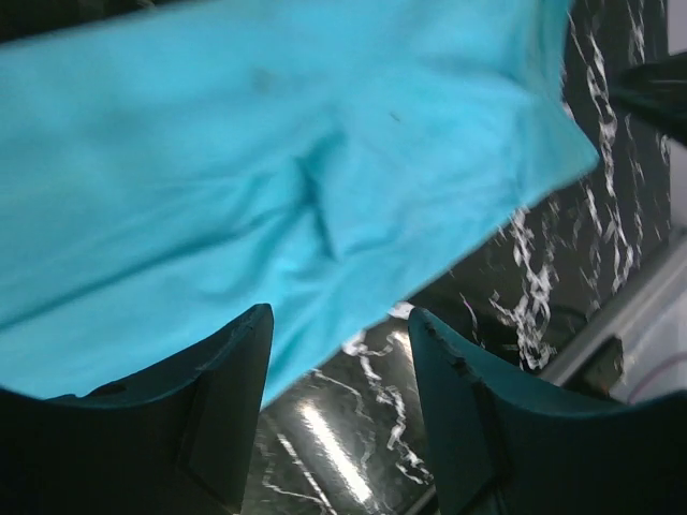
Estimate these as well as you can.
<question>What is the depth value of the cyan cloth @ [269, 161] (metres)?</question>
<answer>0.221</answer>
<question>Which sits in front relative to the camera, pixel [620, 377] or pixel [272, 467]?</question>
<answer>pixel [272, 467]</answer>
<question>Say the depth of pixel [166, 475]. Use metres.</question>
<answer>0.065</answer>
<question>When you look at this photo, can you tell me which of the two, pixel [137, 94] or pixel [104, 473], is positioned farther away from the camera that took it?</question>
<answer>pixel [137, 94]</answer>
